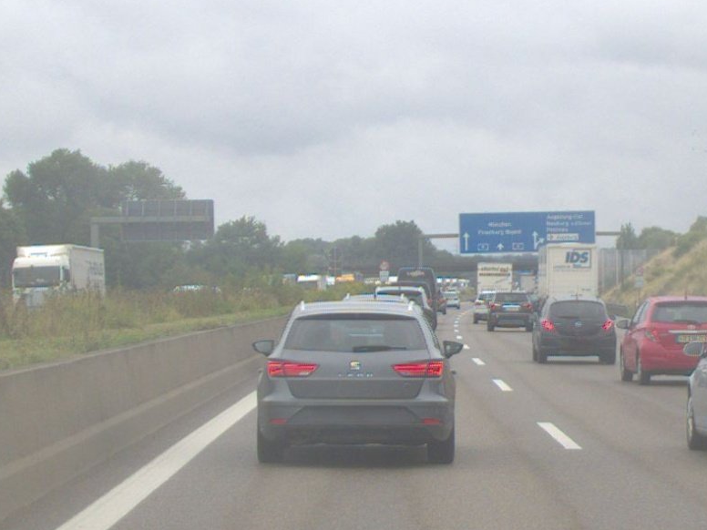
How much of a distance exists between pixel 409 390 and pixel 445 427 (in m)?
0.46

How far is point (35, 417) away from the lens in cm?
2160

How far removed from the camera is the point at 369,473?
25.8 meters

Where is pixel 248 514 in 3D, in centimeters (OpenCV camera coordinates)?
(-71, 168, 2115)

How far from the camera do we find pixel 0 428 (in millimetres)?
19700

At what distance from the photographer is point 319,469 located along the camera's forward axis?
26374 mm

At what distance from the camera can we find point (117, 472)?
25.7 meters

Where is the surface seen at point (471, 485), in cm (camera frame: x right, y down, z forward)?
(94, 174, 2470)

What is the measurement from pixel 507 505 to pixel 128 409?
6502mm

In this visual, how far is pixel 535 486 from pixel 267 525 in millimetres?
5164

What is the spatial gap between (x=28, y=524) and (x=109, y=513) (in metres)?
1.21

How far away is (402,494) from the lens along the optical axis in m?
23.2

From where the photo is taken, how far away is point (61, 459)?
22.6 meters

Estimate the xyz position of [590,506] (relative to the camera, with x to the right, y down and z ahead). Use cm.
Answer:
(169, 171, 2217)

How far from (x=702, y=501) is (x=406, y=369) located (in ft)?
10.8

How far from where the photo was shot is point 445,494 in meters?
23.5

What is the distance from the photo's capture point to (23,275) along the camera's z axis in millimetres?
35429
